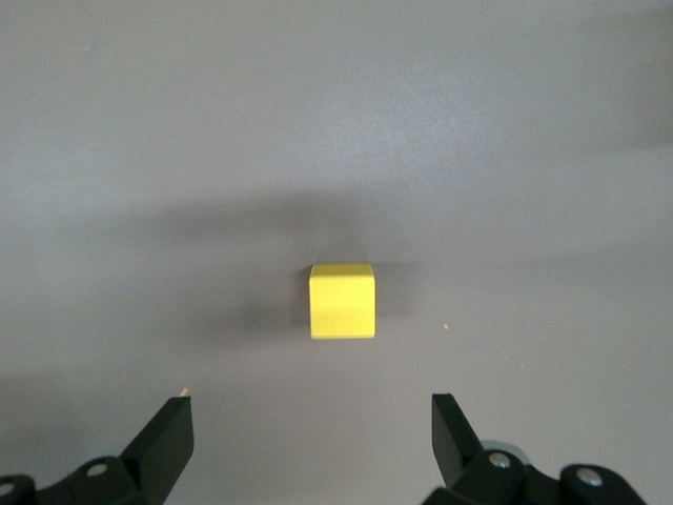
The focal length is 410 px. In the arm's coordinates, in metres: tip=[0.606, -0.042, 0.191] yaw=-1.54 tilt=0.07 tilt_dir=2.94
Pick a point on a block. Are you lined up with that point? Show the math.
Block: at (341, 301)
Where the gripper would land: (326, 297)
Error right in the image ≈ 0.012 m
Error up in the image ≈ -0.003 m
Image right, in the arm's axes = (cos(yaw), sin(yaw)) = (cos(-1.54), sin(-1.54)) = (0.031, -1.000)
Image up, in the arm's axes = (-sin(yaw), cos(yaw)) = (1.000, 0.031)
Move = error right × image right + error up × image up = 0.012 × (0.031, -1.000) + (-0.003) × (1.000, 0.031) = (-0.003, -0.012) m
Target = tip + move = (0.606, -0.042) + (-0.003, -0.012) = (0.603, -0.054) m
Length of the move = √((-0.003)² + (-0.012)²) = 0.012 m
Lined up (within 0.02 m)? 0.012 < 0.02, so yes
